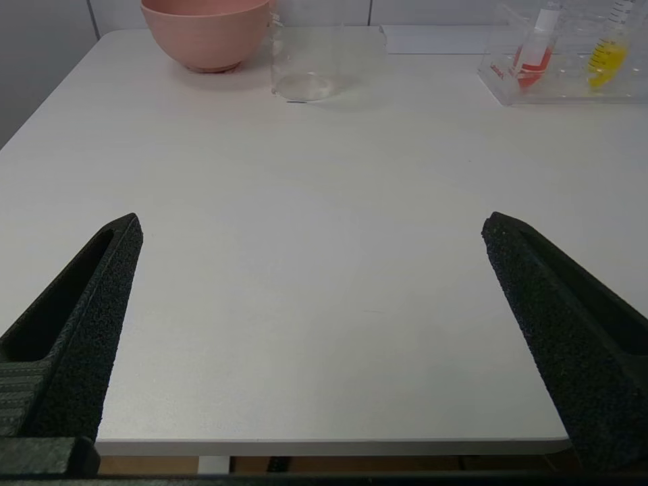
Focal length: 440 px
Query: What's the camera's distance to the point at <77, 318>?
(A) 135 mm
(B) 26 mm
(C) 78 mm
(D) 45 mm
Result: C
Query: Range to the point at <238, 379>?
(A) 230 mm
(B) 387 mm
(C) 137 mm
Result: A
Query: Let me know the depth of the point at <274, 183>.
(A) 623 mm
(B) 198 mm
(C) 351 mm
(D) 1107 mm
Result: C
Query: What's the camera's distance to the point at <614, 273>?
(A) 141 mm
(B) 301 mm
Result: B
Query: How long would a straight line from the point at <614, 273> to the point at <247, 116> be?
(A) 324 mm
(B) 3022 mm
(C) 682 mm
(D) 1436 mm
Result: A
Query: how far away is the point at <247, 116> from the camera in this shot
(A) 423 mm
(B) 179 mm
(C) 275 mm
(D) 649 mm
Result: A
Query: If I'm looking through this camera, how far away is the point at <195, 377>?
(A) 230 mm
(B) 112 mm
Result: A
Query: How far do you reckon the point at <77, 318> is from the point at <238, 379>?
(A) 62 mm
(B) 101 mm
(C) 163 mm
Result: C
